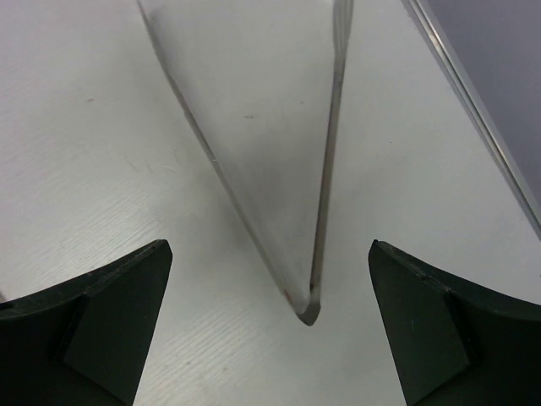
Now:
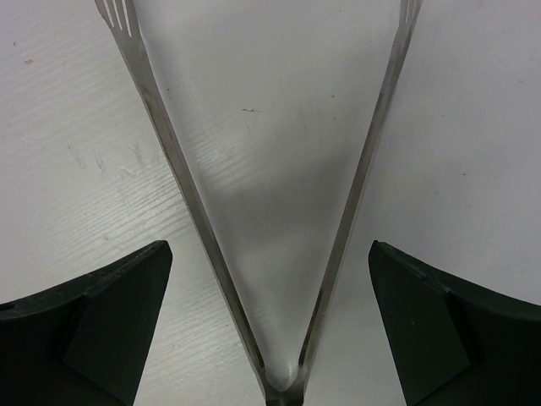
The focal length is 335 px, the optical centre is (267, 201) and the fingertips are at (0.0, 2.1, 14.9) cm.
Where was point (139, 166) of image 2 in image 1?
[179, 164]
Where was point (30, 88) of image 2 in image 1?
[92, 118]
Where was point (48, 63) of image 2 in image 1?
[105, 99]
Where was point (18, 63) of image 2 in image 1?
[82, 102]
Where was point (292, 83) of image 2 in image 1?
[275, 97]
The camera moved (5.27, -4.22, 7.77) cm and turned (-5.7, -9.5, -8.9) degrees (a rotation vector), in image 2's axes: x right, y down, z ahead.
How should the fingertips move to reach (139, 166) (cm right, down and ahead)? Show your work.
In image 1: (179, 164)
Lens distortion: small
Without the rotation = (179, 164) rotated by (5.7, 9.5, 8.9) degrees = (244, 122)
Parallax in x = 244 − 139 = 105 px
Pixels from centre = 244 − 267 = -23 px
Depth = (focal length × move right − pixels from centre × move ahead) ÷ parallax = (335 × 5.27 − (-23) × 7.77) ÷ 105 = (1765.45 − (-178.71)) ÷ 105 = 1944.16 ÷ 105 = 18.5 cm
Right of the camera = (x − centre x) × depth ÷ focal length = (139 − 267) × 18.5 ÷ 335 = -7.1 cm
Down from the camera = (y − centre y) × depth ÷ focal length = (166 − 201) × 18.5 ÷ 335 = -1.9 cm
Offset = (right, down, depth) − fingertips = (-7.1, -1.9, 18.5) − (0.0, 2.1, 14.9) = (-7.1, -4.0, 3.6) cm
Is that point where the fingertips would close? no
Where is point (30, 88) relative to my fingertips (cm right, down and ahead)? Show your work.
In image 1: (92, 118)
Lens distortion: small
Without the rotation = (92, 118) rotated by (5.7, 9.5, 8.9) degrees = (170, 67)
Parallax in x = 170 − 30 = 140 px
Pixels from centre = 170 − 267 = -97 px
Depth = (focal length × move right − pixels from centre × move ahead) ÷ parallax = (335 × 5.27 − (-97) × 7.77) ÷ 140 = (1765.45 − (-753.69)) ÷ 140 = 2519.14 ÷ 140 = 18.0 cm
Right of the camera ≈ -13.0 cm
Down from the camera ≈ -6.2 cm
Offset = (right, down, depth) − fingertips = (-13.0, -6.2, 18.0) − (0.0, 2.1, 14.9) = (-13.0, -8.3, 3.1) cm
Is that point where the fingertips would close? no
